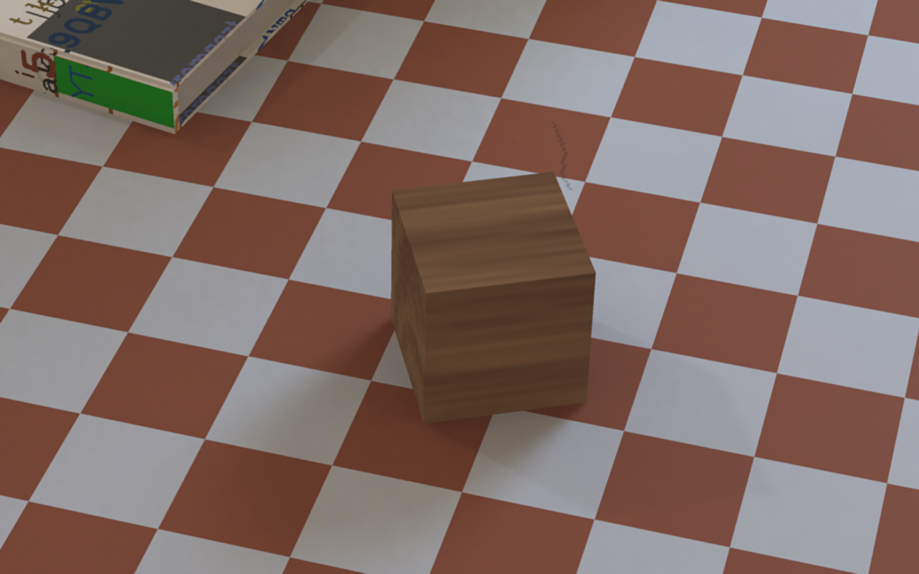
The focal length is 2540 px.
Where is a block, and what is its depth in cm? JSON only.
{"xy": [491, 296], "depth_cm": 45.5}
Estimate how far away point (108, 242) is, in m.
0.51
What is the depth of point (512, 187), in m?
0.48
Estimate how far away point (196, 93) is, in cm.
54.8
